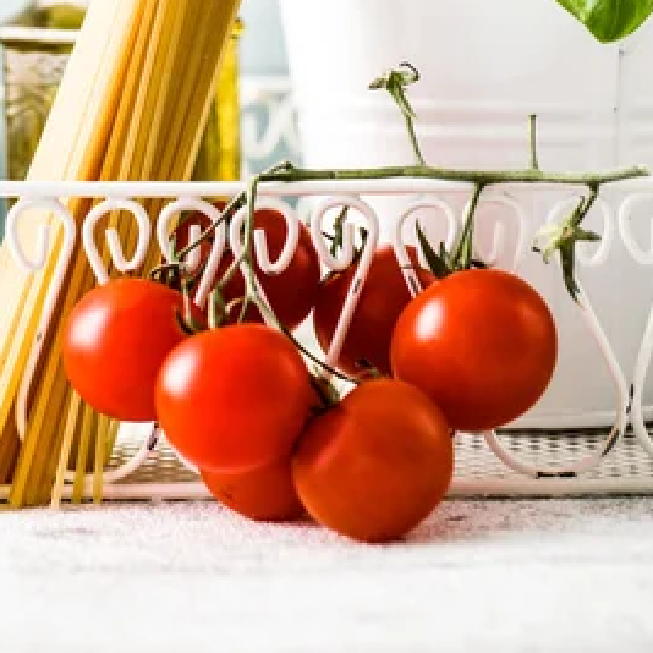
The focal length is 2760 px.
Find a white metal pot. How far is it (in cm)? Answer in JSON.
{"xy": [573, 106], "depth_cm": 60.4}
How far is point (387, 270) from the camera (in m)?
0.577
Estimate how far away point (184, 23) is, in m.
0.587
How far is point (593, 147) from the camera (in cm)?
60.7
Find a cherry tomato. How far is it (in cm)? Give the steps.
Pixel: (375, 461)
Edges: (314, 517), (436, 407)
Apparent size = √((436 - 314)² + (517 - 407)²) = 164 px
Actual size ≈ 3.1 cm
Depth = focal length × actual size / apparent size = 2760 × 3.1 / 164 = 52.2 cm
